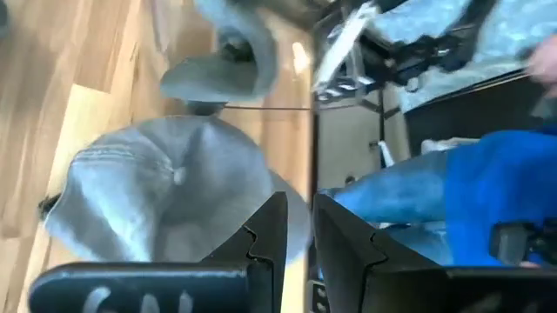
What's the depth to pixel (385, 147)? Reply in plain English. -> The z-distance from the camera to pixel (385, 147) is 80.3in.
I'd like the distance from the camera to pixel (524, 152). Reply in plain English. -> The camera is separated from pixel (524, 152) by 23.8in.
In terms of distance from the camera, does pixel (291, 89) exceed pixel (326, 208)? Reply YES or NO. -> YES
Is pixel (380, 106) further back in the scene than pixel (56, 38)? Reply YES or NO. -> YES
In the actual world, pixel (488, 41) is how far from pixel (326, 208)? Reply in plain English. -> distance from pixel (488, 41) to pixel (326, 208) is roughly 92.1in
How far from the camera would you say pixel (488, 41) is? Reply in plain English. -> Pixel (488, 41) appears at a camera distance of 72.0in.
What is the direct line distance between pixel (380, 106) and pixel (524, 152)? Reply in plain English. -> The vector from pixel (380, 106) to pixel (524, 152) has a length of 65.3in.
